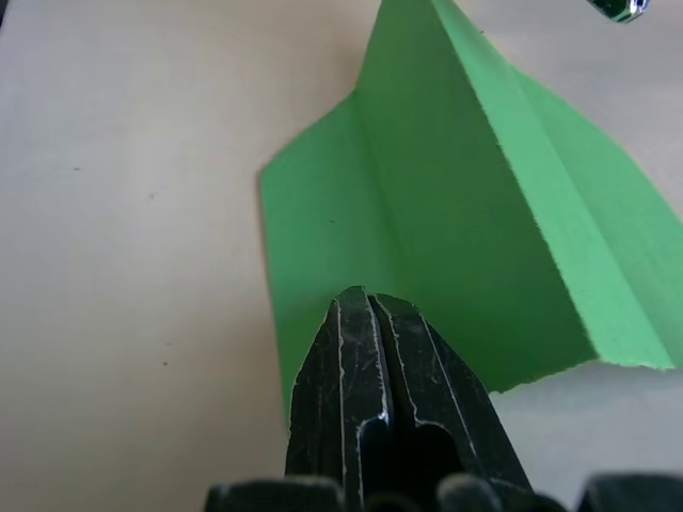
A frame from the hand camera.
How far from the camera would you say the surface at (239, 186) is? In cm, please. around 12.4 cm
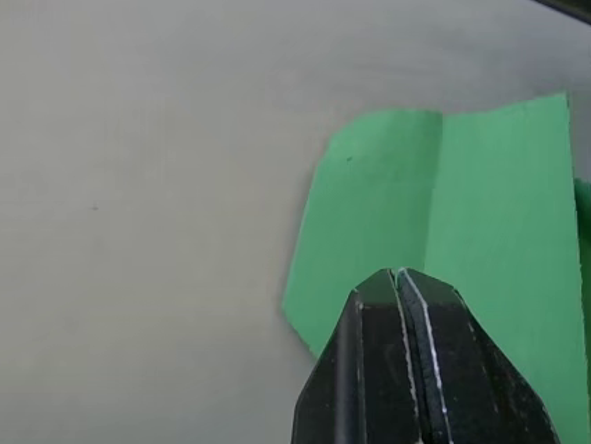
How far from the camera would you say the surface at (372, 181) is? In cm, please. around 15.5 cm
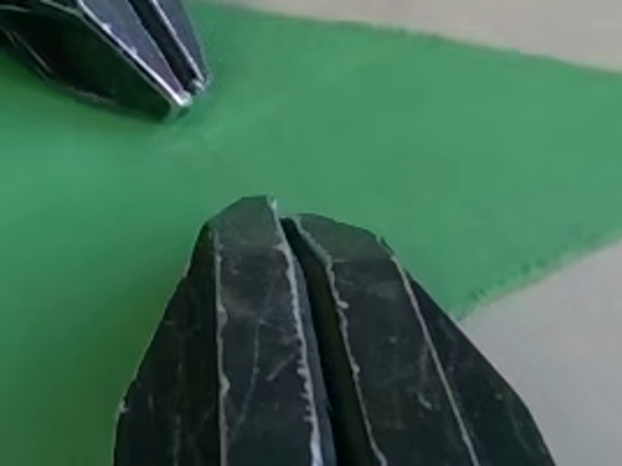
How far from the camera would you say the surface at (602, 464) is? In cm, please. around 9.6 cm
